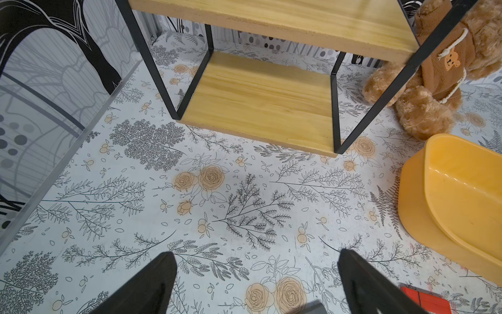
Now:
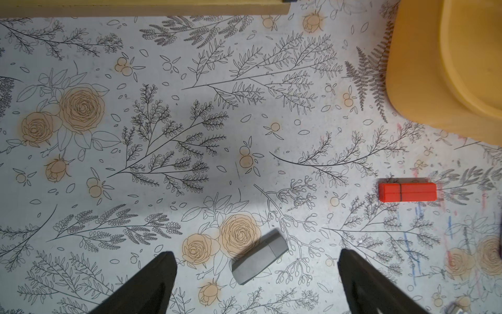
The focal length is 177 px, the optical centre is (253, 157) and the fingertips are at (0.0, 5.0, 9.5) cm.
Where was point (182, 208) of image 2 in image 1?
[253, 259]
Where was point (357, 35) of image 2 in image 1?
[377, 179]
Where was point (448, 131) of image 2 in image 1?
[450, 259]
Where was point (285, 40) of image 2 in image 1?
[332, 171]
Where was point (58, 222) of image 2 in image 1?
[172, 242]
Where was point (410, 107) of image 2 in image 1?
[417, 232]
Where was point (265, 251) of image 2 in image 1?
out of view
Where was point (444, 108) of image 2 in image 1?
[438, 237]
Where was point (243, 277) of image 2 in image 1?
out of view
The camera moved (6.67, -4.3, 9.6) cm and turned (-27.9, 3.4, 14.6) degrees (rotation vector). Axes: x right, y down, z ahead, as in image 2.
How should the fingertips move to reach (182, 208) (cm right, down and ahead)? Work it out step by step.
Match in image 1: (253, 259)
Lens distortion: small
Corrected for the turn = (253, 259) rotated by (27.9, -3.4, -14.6) degrees = (255, 163)
Disparity in x = 255 - 182 = 73 px
Pixels from centre = 255 - 253 = 2 px
Depth = (focal length * move right - pixels from centre * move ahead) / disparity = (177 * 6.67 - 2 * 9.6) / 73 = (1180.59 - 19.2) / 73 = 1161.39 / 73 = 15.9 cm
Right of the camera: about -6.4 cm
Down from the camera: about 4.3 cm
From the fingertips = (right, down, depth) - fingertips = (-6.4, 4.3, 15.9) - (0.0, 5.0, 9.5) = (-6.4, -0.7, 6.4) cm
Between the fingers? no
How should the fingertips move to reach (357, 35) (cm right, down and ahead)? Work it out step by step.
Match in image 1: (377, 179)
Lens distortion: small, but non-square pixels can throw off triangulation
Depth: about 18.0 cm
Right of the camera: about 10.5 cm
Down from the camera: about -11.6 cm
From the fingertips = (right, down, depth) - fingertips = (10.5, -11.6, 18.0) - (0.0, 5.0, 9.5) = (10.5, -16.6, 8.5) cm
Between the fingers? no
